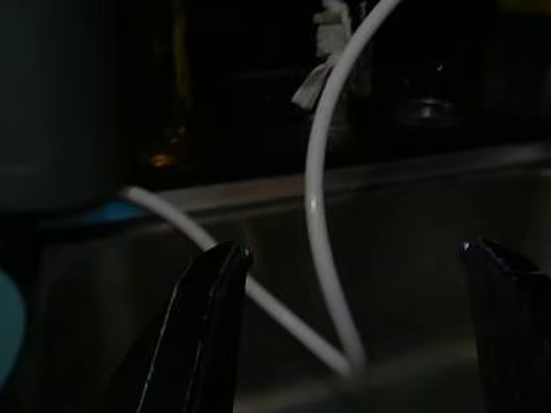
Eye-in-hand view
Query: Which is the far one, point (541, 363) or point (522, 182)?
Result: point (522, 182)
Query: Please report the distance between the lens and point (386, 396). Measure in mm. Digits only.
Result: 532
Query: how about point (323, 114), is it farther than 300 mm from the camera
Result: yes
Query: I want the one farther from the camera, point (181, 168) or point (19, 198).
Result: point (181, 168)
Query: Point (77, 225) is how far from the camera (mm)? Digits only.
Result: 438
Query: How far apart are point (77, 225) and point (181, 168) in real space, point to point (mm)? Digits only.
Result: 91
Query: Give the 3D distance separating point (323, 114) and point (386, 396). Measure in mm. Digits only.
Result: 290
